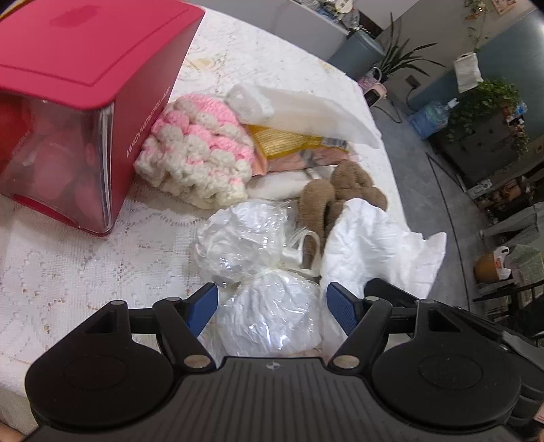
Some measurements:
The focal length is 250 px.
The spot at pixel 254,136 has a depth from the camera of 19.8 centimetres.
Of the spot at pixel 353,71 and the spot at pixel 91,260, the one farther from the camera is the spot at pixel 353,71.
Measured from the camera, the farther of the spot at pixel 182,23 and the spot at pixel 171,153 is the spot at pixel 171,153.
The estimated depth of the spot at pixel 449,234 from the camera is 153.4 centimetres.
